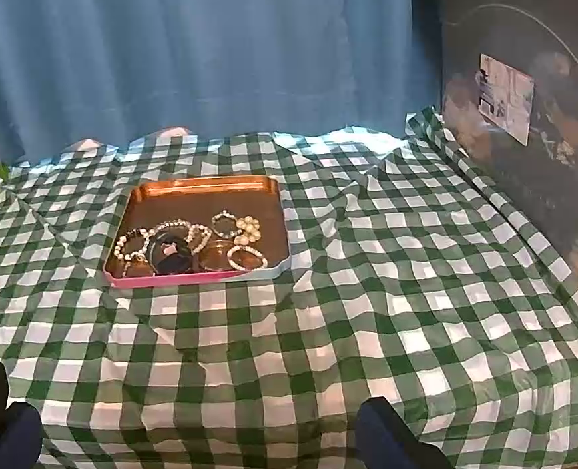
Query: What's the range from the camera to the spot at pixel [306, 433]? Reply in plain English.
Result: The camera sees the spot at pixel [306, 433] at a depth of 36.5 centimetres.
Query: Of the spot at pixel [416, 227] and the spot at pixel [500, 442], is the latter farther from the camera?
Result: No
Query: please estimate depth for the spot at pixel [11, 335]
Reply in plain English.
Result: The distance from the camera to the spot at pixel [11, 335] is 42.5 centimetres.
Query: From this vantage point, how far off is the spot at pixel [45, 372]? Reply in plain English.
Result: The spot at pixel [45, 372] appears at a camera distance of 38.5 centimetres.
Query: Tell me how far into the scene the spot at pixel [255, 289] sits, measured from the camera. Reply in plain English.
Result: The estimated depth of the spot at pixel [255, 289] from the camera is 50.5 centimetres.
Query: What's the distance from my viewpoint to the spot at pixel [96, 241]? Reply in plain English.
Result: The distance between the lens and the spot at pixel [96, 241] is 57.5 centimetres.
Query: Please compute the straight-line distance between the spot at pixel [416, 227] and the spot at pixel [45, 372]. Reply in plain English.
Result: The actual distance between the spot at pixel [416, 227] and the spot at pixel [45, 372] is close to 55.1 centimetres.
